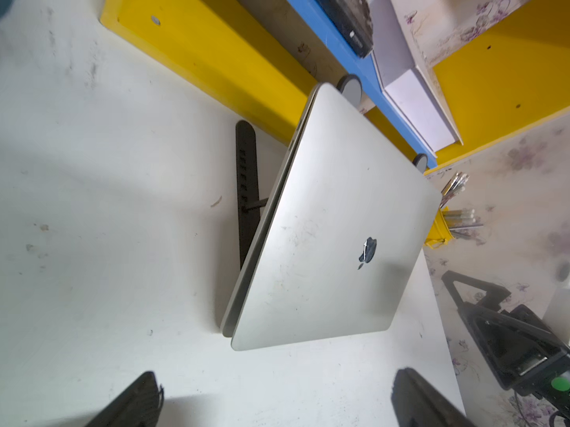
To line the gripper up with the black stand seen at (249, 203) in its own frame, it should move 3.6 cm left and 2.3 cm down.
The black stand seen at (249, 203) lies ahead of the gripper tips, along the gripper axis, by 22.6 cm.
